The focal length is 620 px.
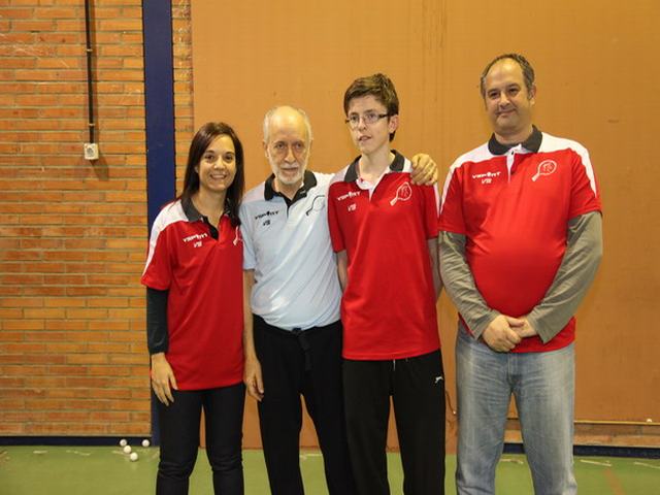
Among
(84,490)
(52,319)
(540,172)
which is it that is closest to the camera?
(540,172)

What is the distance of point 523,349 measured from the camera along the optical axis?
2264 millimetres

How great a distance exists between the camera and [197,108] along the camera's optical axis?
3.77 meters

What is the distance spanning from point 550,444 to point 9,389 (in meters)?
3.36

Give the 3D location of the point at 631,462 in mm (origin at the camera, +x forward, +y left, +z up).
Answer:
(3715, -1815, -1294)

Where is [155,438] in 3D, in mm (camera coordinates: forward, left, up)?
(3967, 1123, -1229)

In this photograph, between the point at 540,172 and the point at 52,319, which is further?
the point at 52,319

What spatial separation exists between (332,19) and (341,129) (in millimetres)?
648

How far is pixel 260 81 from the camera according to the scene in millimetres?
3738

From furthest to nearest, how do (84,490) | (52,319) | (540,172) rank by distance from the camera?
(52,319) > (84,490) > (540,172)

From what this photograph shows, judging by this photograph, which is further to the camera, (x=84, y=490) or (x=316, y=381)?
(x=84, y=490)

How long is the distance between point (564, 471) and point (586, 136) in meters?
2.13

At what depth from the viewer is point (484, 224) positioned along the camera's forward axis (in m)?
2.30

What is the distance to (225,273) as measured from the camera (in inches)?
95.4

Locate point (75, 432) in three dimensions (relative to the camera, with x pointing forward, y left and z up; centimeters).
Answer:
(400, 165, -120)

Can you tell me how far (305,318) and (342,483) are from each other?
70cm

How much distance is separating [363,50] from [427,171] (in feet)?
5.21

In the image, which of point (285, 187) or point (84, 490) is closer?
point (285, 187)

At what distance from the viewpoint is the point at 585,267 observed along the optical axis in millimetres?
2193

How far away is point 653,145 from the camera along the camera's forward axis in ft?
11.9

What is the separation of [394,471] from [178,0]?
3.07m

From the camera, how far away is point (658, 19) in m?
3.56

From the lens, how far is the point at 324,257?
2.50 meters
